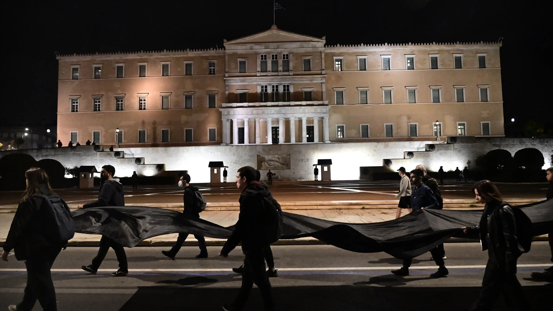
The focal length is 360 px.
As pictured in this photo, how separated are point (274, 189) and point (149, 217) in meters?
18.7

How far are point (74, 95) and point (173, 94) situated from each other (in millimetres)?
13517

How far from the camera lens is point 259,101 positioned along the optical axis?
45.3 meters

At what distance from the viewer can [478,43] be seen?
1793 inches

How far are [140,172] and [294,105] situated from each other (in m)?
19.1

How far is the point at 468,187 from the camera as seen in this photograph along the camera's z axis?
2398 cm

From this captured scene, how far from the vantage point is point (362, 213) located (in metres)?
12.9

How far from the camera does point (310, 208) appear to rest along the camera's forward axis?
14.2 meters

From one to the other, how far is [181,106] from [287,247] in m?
41.4

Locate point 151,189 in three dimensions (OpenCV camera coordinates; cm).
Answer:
(-969, 259, 2762)

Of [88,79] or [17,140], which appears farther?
[17,140]

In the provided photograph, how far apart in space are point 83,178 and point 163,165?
27.3 ft

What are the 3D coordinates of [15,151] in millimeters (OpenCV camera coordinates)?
(-29434, -405, 40281)

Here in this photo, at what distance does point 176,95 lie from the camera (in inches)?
1847

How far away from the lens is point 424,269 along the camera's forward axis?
6414 millimetres

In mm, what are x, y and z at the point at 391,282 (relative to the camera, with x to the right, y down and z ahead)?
(1830, 2017, 5688)

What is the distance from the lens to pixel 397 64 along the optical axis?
46.3 metres

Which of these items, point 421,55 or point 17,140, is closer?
point 421,55

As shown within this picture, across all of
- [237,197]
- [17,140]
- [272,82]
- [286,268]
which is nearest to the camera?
[286,268]

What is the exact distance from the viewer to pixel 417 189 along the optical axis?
23.4 feet

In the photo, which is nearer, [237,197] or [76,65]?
[237,197]

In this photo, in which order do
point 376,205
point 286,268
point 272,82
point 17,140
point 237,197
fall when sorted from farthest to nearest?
point 17,140, point 272,82, point 237,197, point 376,205, point 286,268

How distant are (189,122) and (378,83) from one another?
24973mm
